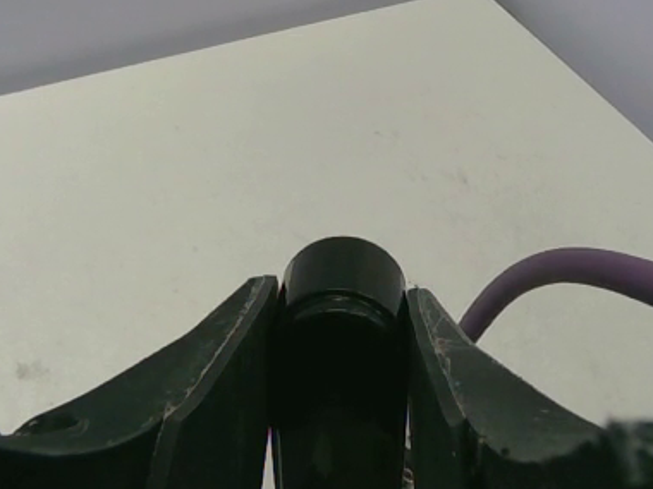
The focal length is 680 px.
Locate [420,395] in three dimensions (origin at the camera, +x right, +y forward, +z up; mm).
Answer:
(12, 85, -19)

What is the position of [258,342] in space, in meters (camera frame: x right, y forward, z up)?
(-0.011, 0.113, -0.016)

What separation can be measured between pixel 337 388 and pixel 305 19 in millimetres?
690

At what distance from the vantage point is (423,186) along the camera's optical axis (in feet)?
1.955

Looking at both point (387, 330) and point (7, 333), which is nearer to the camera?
point (387, 330)

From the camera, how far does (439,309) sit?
0.425ft

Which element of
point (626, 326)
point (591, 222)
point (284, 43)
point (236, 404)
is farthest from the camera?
point (284, 43)

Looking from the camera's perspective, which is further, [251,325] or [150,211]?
[150,211]

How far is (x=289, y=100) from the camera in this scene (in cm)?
63.5

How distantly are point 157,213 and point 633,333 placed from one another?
1.283 feet

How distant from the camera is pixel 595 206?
0.616 m

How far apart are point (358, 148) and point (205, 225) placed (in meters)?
0.163

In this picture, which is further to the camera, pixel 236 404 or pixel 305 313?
pixel 305 313

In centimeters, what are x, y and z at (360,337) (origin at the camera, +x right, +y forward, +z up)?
(0.5, 10.8, -1.5)

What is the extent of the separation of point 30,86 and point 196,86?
14.3 centimetres

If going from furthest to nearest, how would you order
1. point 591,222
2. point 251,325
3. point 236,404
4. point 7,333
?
point 591,222, point 7,333, point 251,325, point 236,404

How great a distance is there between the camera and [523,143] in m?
0.654

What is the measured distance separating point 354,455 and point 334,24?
728 millimetres

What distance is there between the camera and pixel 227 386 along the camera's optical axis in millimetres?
89

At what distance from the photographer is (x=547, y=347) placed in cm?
51.3

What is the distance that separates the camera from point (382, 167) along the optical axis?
602 mm

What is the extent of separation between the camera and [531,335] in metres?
0.519

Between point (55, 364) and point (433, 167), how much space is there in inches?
13.86
